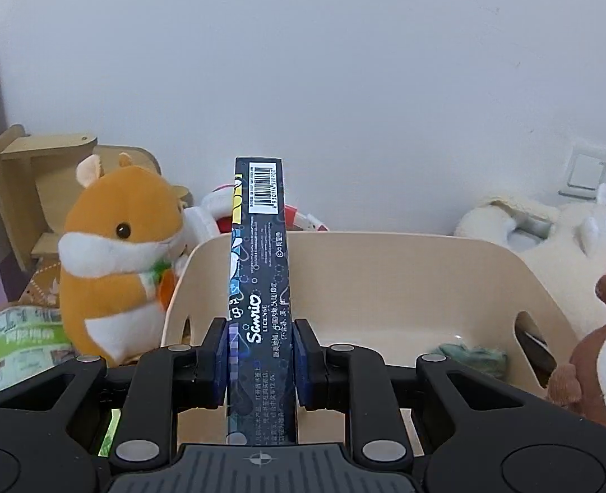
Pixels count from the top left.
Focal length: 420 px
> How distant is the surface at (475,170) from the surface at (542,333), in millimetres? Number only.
283
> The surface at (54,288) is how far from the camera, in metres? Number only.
0.425
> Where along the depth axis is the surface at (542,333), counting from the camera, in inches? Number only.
12.3
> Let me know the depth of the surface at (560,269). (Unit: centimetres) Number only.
35.4
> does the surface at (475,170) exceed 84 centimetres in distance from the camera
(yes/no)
No.
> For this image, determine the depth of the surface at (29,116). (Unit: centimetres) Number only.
42.7
